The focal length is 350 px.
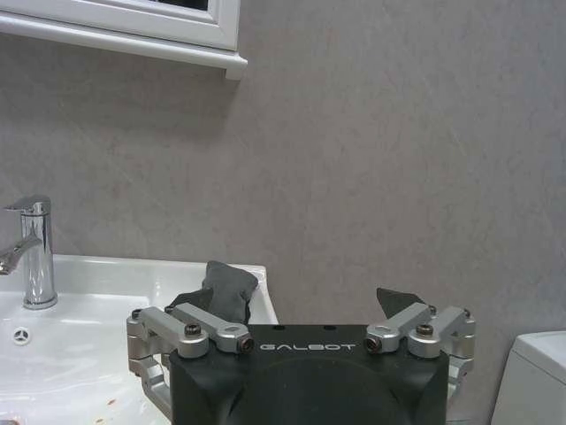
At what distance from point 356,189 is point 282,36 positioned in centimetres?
31.2

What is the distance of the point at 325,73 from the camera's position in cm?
62.4

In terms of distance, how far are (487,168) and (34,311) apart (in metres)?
0.883

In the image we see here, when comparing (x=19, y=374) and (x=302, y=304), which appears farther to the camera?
(x=302, y=304)

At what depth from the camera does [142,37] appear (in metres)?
0.480

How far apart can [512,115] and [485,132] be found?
6.5 cm

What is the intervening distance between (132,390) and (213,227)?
0.298 metres

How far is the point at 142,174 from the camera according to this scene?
0.619 m

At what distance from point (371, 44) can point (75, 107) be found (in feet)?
1.756

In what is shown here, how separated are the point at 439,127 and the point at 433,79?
0.307ft

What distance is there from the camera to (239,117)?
621 millimetres

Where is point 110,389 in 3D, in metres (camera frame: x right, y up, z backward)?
(-0.239, -0.247, -0.484)

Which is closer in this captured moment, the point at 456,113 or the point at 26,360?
the point at 26,360

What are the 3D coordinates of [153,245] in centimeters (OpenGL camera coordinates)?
(-23.8, -5.7, -64.9)

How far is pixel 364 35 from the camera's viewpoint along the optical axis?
0.619 m

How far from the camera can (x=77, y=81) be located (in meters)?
0.573

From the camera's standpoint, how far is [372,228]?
705 millimetres

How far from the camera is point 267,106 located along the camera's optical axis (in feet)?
2.045

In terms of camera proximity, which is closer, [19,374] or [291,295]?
[19,374]

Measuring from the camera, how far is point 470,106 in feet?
2.217

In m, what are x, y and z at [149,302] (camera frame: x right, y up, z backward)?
(-0.236, -0.159, -0.626)
